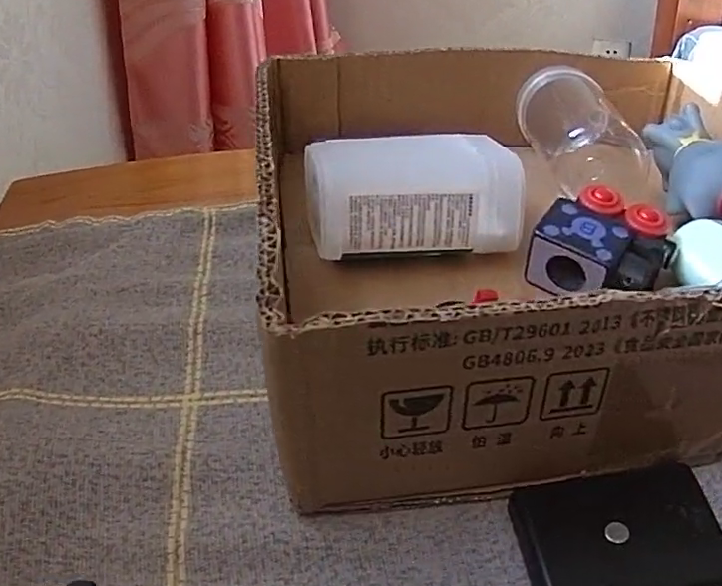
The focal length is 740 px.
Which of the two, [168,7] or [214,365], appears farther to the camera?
[168,7]

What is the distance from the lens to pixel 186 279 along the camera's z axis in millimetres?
337

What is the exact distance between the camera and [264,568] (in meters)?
0.21

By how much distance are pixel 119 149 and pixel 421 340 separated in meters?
0.74

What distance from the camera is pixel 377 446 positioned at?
21.3 centimetres

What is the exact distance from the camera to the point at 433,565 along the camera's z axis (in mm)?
215

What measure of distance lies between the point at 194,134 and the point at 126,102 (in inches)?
4.25

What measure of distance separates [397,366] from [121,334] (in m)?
0.15

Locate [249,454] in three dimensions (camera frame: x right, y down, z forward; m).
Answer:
(-0.039, 0.056, 0.253)

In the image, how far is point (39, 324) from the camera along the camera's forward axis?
0.30m

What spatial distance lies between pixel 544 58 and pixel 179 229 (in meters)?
0.22

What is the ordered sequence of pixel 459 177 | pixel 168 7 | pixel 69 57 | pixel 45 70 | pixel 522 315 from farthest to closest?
pixel 168 7 > pixel 69 57 > pixel 45 70 > pixel 459 177 > pixel 522 315

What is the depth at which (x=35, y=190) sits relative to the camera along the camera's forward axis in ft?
1.42

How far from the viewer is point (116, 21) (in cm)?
83.1

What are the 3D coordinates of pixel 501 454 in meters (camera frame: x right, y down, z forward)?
(0.044, 0.049, 0.224)

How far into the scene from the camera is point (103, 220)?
1.267ft

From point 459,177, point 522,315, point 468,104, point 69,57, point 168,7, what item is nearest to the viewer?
point 522,315

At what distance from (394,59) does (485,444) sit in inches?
9.84

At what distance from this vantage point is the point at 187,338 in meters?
0.30

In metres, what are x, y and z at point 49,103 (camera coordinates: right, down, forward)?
(-0.259, -0.168, 0.578)

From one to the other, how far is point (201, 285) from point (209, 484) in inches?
4.59

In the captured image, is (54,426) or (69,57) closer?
(54,426)

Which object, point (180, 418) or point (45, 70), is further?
point (45, 70)
